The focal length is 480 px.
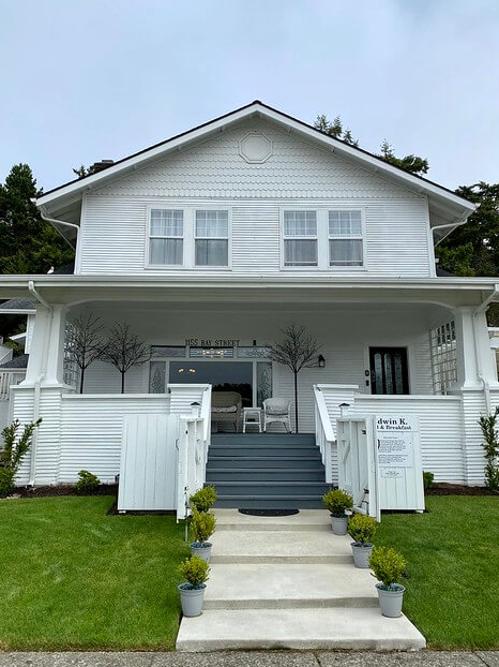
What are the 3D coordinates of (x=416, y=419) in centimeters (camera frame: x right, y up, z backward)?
(254, -131, -735)

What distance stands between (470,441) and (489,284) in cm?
287

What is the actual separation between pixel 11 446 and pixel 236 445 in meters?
3.90

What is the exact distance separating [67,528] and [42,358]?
374 centimetres

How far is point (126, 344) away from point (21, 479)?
3.64 m

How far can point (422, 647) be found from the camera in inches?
138

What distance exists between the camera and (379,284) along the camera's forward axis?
8.80 metres

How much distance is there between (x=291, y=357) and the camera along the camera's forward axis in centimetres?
1103

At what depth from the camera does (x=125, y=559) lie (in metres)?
5.05

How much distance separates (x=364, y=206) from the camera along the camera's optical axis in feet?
37.1

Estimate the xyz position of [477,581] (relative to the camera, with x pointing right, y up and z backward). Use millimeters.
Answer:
(2164, -2356, -4590)

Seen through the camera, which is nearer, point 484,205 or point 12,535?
point 12,535

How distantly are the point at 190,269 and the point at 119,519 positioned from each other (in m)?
5.81

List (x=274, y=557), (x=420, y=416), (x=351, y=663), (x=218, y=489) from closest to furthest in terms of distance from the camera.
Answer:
(x=351, y=663) → (x=274, y=557) → (x=218, y=489) → (x=420, y=416)

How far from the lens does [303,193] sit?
1134 centimetres

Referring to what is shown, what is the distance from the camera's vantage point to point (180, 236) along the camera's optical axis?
11.0 meters

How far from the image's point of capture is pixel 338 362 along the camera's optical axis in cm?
1142

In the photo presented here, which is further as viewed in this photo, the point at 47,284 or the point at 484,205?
the point at 484,205

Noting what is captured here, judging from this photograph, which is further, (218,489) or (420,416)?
(420,416)

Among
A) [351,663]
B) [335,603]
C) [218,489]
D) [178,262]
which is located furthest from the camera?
[178,262]

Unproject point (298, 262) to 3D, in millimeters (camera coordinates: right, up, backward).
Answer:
(1118, 1634, -11062)

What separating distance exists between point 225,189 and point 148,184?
1.78 meters

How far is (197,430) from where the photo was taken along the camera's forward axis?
654 cm
